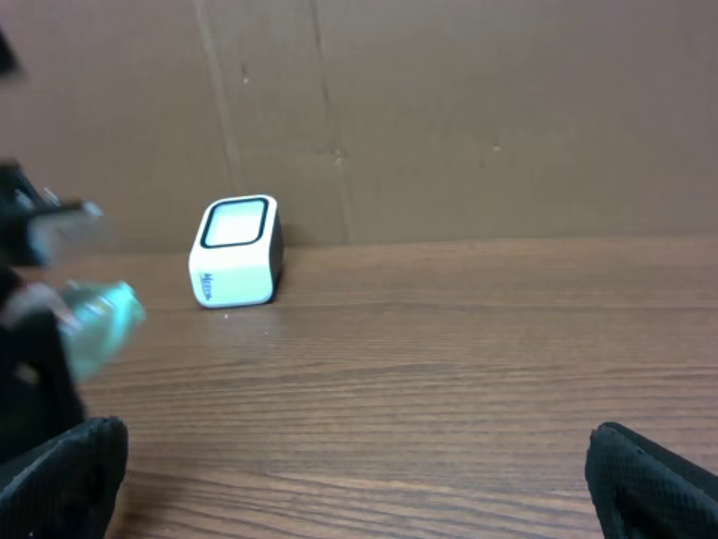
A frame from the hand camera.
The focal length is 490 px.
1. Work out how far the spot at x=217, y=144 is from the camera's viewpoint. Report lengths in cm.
63.4 centimeters
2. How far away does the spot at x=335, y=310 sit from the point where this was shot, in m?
0.506 meters
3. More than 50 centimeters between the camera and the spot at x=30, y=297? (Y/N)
N
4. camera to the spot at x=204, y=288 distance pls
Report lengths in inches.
20.7 inches
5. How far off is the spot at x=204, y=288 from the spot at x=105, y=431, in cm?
45.2 centimeters
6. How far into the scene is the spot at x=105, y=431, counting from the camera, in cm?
8.9 centimeters
